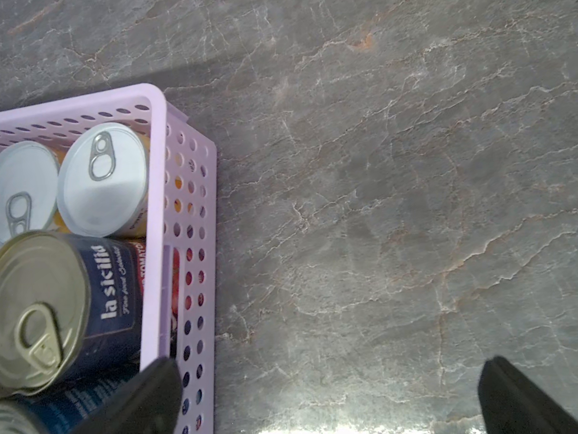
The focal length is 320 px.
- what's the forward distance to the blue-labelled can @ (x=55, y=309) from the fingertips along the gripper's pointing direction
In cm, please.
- Approx. 5.3 centimeters.
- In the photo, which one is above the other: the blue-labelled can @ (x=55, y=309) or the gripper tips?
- The blue-labelled can @ (x=55, y=309).
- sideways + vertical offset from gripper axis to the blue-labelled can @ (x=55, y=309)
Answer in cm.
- 13.2 centimeters left and 2.7 centimeters down.
